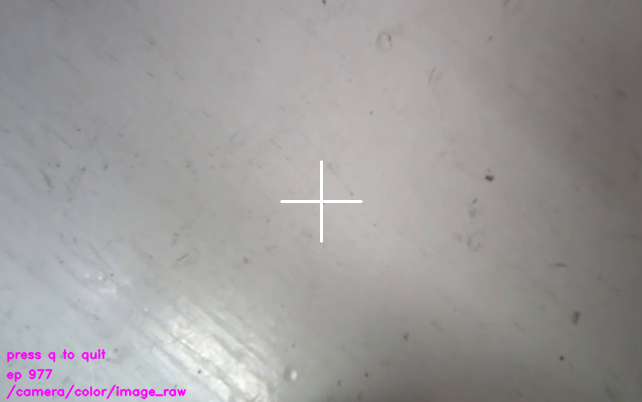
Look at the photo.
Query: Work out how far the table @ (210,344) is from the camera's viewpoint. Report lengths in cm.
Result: 9.7 centimetres
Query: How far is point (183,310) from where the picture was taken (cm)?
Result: 9.8 centimetres
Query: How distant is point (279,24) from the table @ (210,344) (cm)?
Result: 7.6 centimetres
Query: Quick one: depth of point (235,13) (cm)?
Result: 9.9 centimetres
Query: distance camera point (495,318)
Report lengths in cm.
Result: 8.8 centimetres
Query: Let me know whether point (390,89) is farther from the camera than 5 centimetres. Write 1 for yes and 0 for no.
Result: 1
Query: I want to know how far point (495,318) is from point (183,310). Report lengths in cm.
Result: 7.9 centimetres
